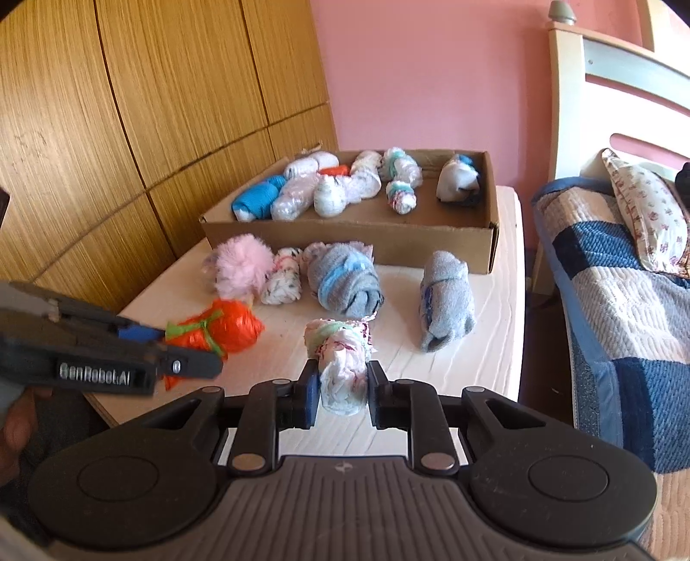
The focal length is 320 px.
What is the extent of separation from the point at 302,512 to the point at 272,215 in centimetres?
37.6

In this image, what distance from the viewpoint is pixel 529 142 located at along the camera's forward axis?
0.717 m

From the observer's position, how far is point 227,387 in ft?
0.697

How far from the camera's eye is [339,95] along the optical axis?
0.830 m

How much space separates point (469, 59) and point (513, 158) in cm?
30.8

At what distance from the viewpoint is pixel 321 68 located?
0.763 meters

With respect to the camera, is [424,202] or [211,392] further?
[424,202]

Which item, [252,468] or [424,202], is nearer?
[252,468]

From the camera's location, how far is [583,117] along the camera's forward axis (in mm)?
533

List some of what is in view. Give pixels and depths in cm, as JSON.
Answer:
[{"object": "table", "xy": [487, 345], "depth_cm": 20.4}]

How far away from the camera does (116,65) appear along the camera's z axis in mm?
280

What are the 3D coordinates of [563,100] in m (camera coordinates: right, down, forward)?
(0.523, -0.467, 0.528)

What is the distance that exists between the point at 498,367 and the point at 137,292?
0.487 m

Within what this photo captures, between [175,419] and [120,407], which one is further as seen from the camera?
[120,407]

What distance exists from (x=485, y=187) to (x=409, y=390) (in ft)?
0.989

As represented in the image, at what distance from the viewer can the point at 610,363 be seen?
297 millimetres

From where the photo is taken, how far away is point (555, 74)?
0.506 meters

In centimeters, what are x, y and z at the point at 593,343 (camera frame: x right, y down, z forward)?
(34.6, 6.7, 34.6)
